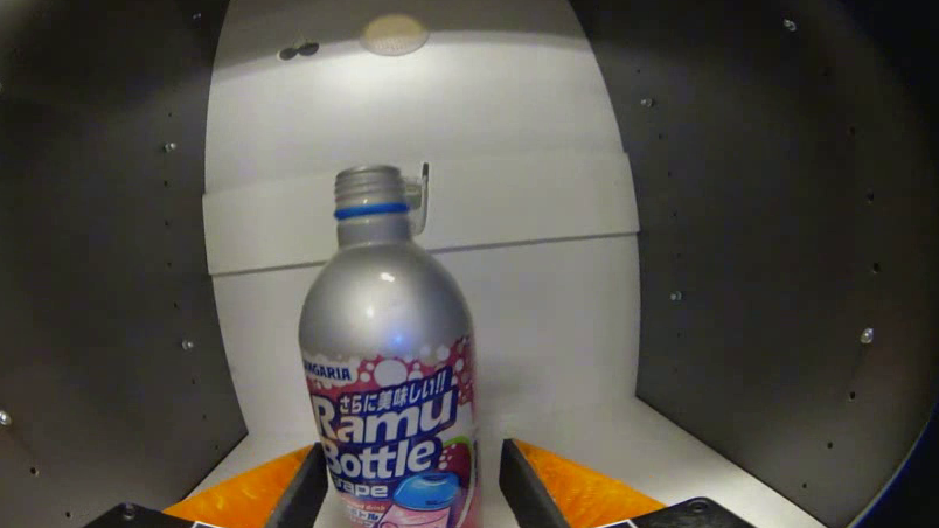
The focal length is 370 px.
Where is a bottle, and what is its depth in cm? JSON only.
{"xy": [393, 387], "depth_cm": 11.0}
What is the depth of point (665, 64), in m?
0.164
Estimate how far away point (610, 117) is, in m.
0.249
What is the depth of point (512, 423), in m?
0.269
